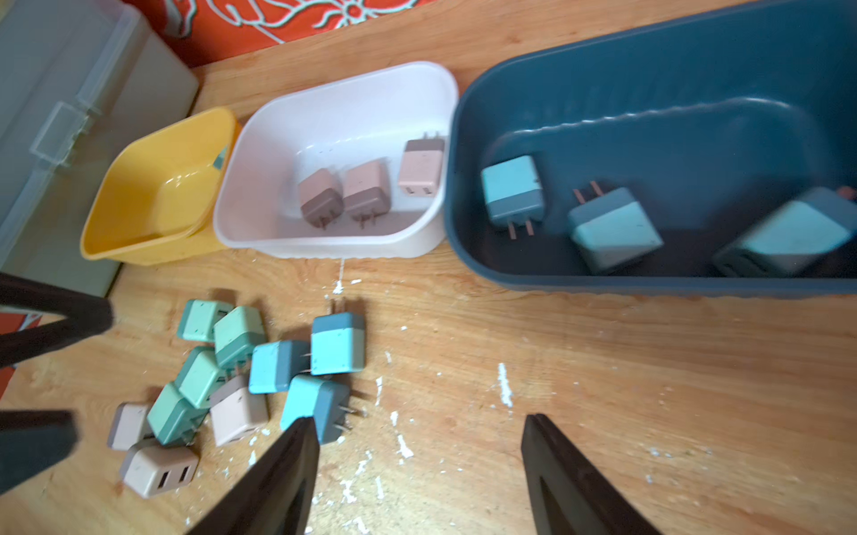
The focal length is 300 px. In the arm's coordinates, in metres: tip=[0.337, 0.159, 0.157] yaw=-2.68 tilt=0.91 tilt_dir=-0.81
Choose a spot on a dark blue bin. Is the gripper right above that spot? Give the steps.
Dark blue bin: pixel (649, 69)
Where the gripper would land: (488, 410)
Error right in the image ≈ 0.140 m
Error up in the image ≈ 0.217 m
Image right, in the arm's axes = (cos(yaw), sin(yaw)) = (cos(-2.68), sin(-2.68)) = (-0.895, -0.445)
Image up, in the arm's axes = (-sin(yaw), cos(yaw)) = (0.445, -0.895)
Move = error right × image right + error up × image up = 0.140 × (-0.895, -0.445) + 0.217 × (0.445, -0.895) = (-0.029, -0.257) m
Goal = tip + move = (0.337, 0.159) + (-0.029, -0.257) = (0.308, -0.098) m
Distance to move = √((-0.029)² + (-0.257)²) = 0.259 m
Lined up (within 0.02 m)? 0.259 ≥ 0.02, so no
